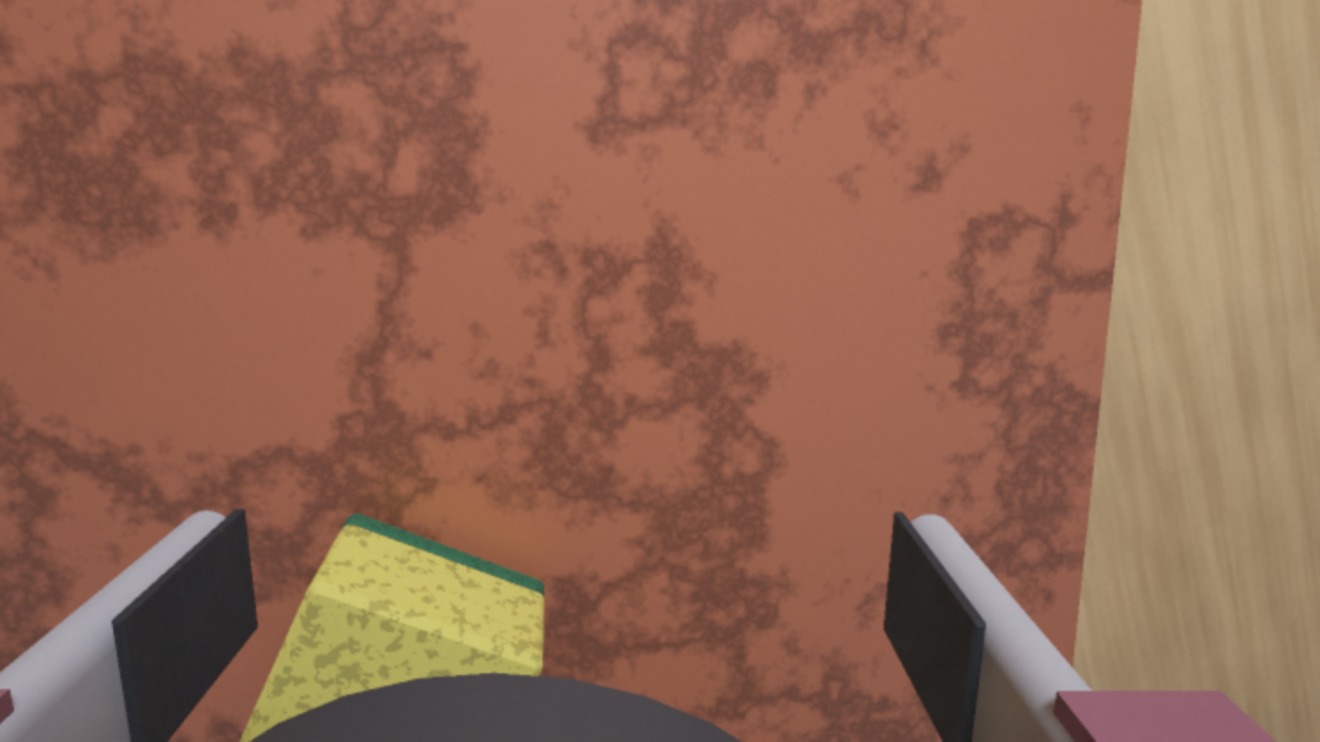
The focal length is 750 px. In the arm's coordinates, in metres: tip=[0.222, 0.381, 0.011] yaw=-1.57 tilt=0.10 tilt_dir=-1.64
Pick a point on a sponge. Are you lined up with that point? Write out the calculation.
Sponge: pixel (400, 620)
Spot straight below the gripper: (565, 396)
Gap right in the picture ≈ -0.042 m
Gap up in the picture ≈ -0.044 m
Picture right, in the arm's axes = (cos(yaw), sin(yaw)) = (cos(-1.57), sin(-1.57)) = (0.001, -1.000)
Picture up, in the arm's axes = (-sin(yaw), cos(yaw)) = (1.000, 0.001)
Move = gap right * picture right + gap up * picture up = -0.042 * (0.001, -1.000) + (-0.044) * (1.000, 0.001) = (-0.044, 0.042) m
Target = tip + move = (0.222, 0.381) + (-0.044, 0.042) = (0.178, 0.423) m
Distance to move = sqrt((-0.044)^2 + 0.042^2) = 0.061 m
Lined up (within 0.02 m)? 0.061 >= 0.02, so no
